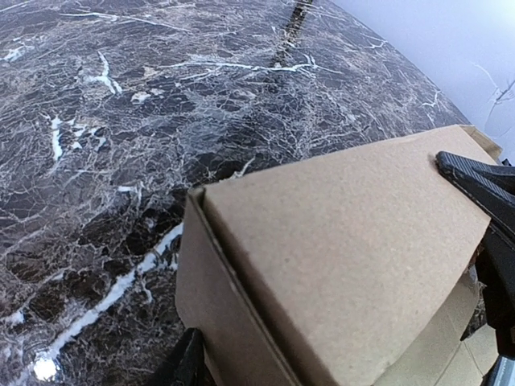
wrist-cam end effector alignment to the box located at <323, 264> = Right by 0.012 m, up by 0.054 m
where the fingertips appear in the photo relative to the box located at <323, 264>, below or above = Below
